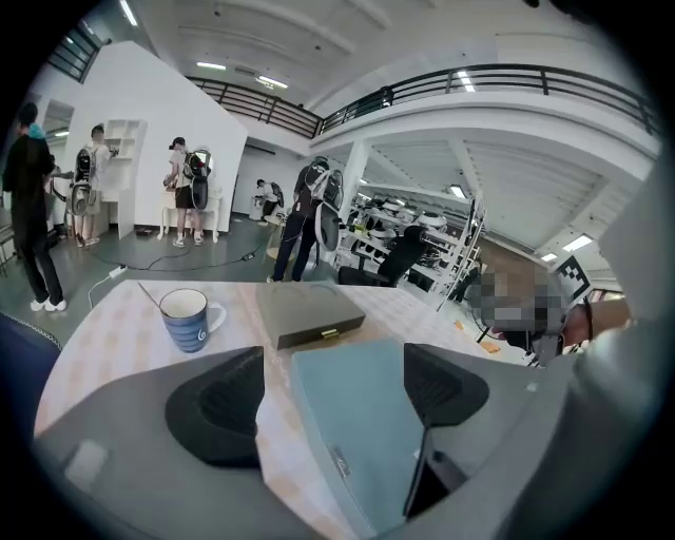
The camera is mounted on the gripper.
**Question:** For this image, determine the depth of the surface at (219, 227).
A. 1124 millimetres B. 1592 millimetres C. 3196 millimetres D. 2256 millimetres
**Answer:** D.

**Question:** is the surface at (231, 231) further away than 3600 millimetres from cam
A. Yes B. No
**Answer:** B.

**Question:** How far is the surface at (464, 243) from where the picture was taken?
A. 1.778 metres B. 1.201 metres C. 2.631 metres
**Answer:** B.

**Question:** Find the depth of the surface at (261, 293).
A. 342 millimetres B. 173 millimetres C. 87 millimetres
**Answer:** A.

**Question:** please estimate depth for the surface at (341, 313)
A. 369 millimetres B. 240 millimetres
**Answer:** A.

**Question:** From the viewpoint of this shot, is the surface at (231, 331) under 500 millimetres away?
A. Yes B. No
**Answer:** A.

